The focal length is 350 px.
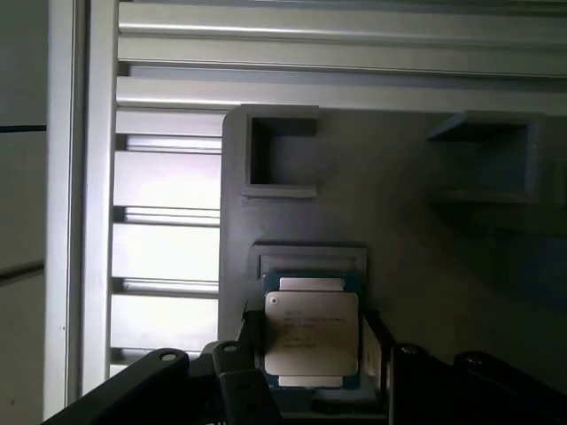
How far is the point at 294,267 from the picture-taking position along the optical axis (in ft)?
0.572

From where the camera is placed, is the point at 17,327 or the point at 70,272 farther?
the point at 17,327

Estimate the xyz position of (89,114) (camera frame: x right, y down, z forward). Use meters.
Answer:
(-0.106, -0.056, 0.190)

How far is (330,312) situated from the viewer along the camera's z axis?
156mm

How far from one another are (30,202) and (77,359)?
1065 mm

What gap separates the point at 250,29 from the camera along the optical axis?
0.187 meters

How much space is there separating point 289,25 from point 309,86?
0.114 ft

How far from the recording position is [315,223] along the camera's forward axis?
18.3cm

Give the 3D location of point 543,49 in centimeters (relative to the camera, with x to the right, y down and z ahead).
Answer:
(13.9, -9.0, 18.6)

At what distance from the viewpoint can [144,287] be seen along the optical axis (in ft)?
0.638

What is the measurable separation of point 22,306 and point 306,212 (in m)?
1.198

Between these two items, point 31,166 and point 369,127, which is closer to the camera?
point 369,127

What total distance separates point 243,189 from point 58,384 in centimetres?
15.9

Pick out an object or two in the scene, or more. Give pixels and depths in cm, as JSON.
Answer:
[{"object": "cpu", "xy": [310, 331], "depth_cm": 15.6}]

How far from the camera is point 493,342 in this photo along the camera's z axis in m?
0.186

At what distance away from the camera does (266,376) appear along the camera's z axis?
0.512 feet

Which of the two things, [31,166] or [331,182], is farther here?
[31,166]

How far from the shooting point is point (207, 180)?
7.49 inches
